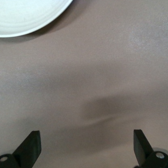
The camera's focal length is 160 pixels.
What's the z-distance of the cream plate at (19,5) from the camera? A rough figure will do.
About 7 inches
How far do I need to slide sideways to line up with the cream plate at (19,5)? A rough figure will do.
Left by 3 inches
